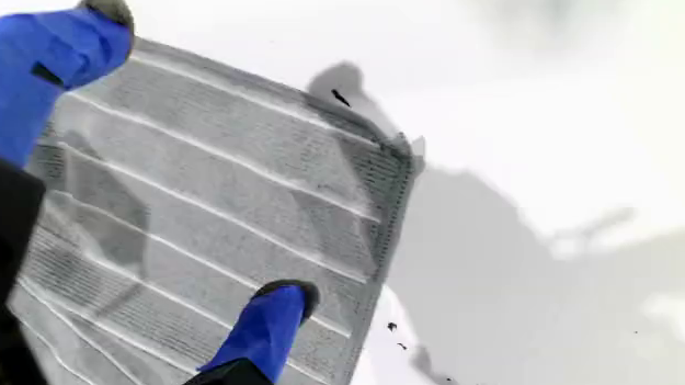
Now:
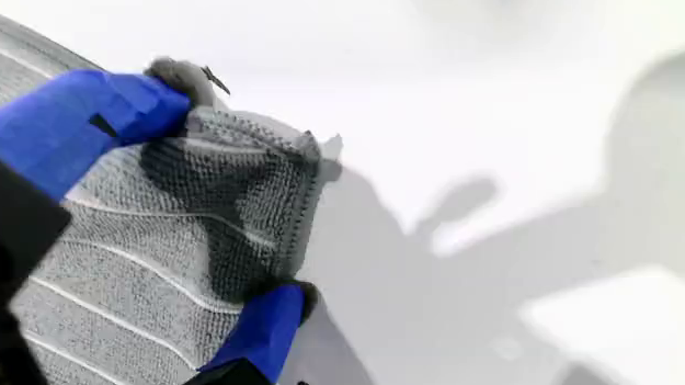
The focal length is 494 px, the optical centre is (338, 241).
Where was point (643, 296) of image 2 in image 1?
out of view
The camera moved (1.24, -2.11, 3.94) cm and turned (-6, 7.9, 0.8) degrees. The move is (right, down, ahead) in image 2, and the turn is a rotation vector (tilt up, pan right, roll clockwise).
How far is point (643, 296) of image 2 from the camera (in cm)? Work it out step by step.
Match in image 1: out of view, so can't triangulate
Depth by eye ≈ 10.1 cm
